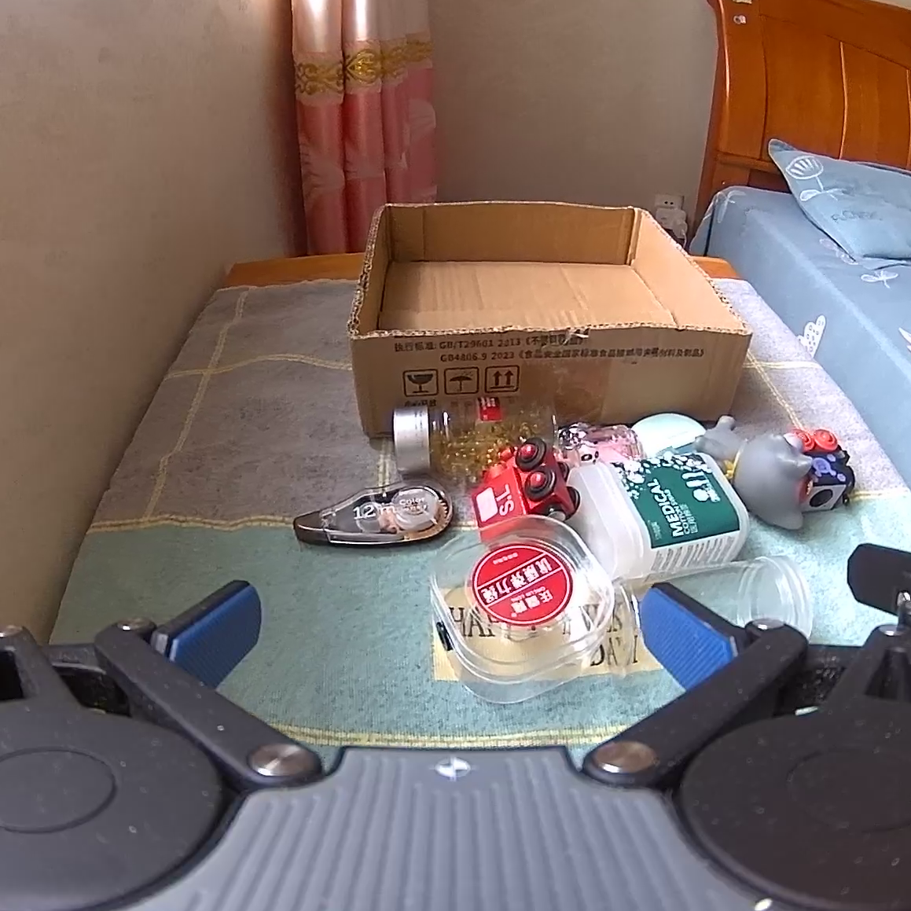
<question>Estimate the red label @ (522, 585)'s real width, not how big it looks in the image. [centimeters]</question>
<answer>4.5 centimeters</answer>
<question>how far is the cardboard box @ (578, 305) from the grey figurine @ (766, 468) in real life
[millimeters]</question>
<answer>236 millimeters</answer>
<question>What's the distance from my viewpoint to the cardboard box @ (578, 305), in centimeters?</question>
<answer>47.8 centimeters</answer>
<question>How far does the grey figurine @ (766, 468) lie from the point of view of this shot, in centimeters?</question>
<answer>29.4 centimeters</answer>
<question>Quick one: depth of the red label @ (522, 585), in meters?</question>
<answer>0.248 meters</answer>
